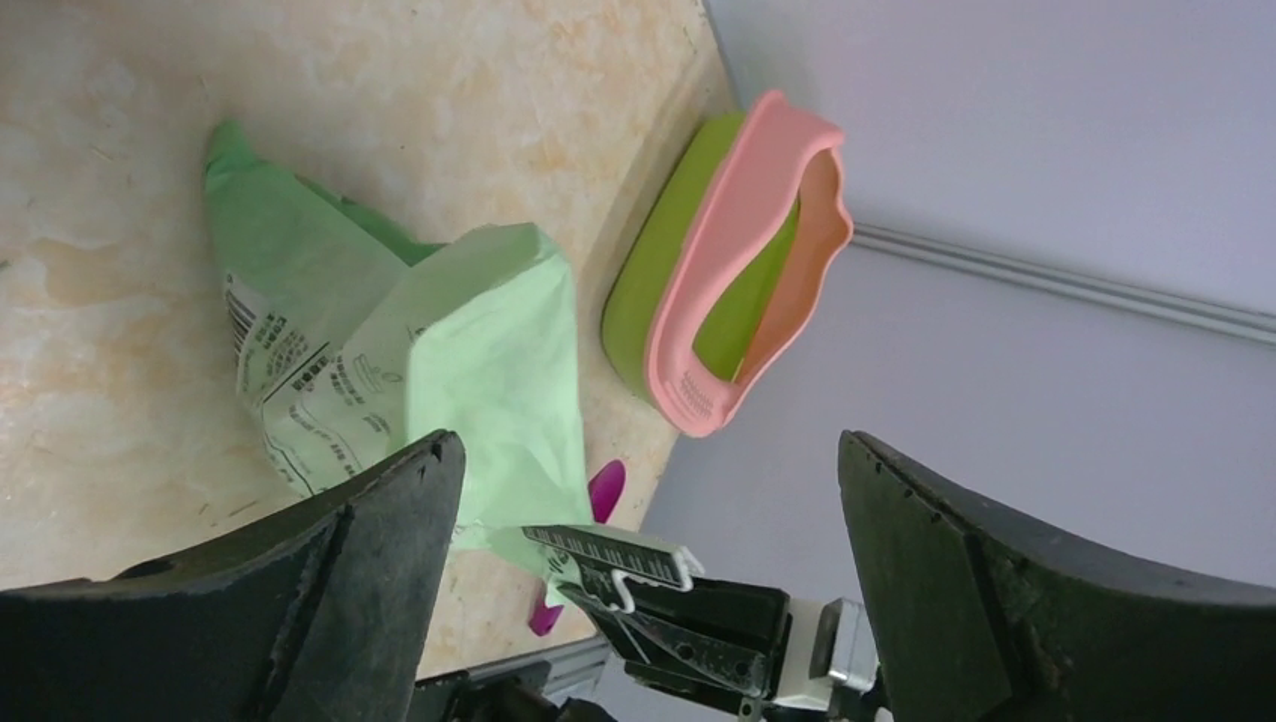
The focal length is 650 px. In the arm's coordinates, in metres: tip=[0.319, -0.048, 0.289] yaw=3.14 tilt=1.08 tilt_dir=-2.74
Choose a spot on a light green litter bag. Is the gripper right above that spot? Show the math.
Light green litter bag: pixel (405, 339)
Going straight down, the gripper lands at: (84, 242)
Error right in the picture: about 0.019 m
Error up in the picture: about -0.008 m
Picture right, in the arm's axes = (cos(yaw), sin(yaw)) = (cos(3.14), sin(3.14)) = (-1.000, 0.002)
Picture up, in the arm's axes = (-sin(yaw), cos(yaw)) = (-0.002, -1.000)
Move = error right * picture right + error up * picture up = 0.019 * (-1.000, 0.002) + (-0.008) * (-0.002, -1.000) = (-0.019, 0.008) m
Target = tip + move = (0.319, -0.048) + (-0.019, 0.008) = (0.300, -0.040) m
Length of the move = sqrt((-0.019)^2 + 0.008^2) = 0.021 m
Lined up (within 0.02 m)? 0.021 >= 0.02, so no
